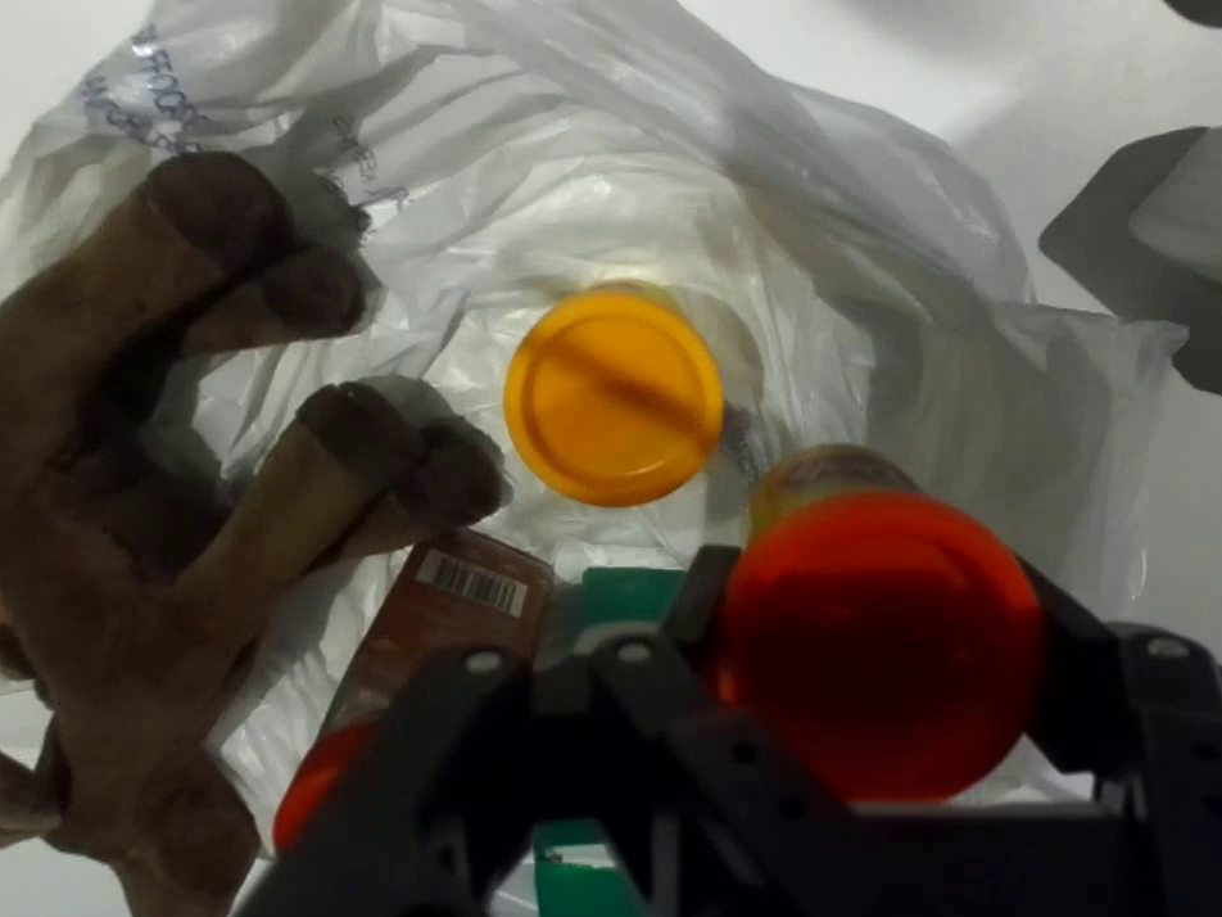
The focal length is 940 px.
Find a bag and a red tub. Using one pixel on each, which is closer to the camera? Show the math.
Bag: pixel (625, 168), depth ≈ 23.9 cm
Red tub: pixel (881, 655), depth ≈ 14.2 cm
Comparison: 14.2 < 23.9
Answer: red tub
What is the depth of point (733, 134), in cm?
19.0
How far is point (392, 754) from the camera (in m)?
0.10
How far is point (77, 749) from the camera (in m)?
0.25
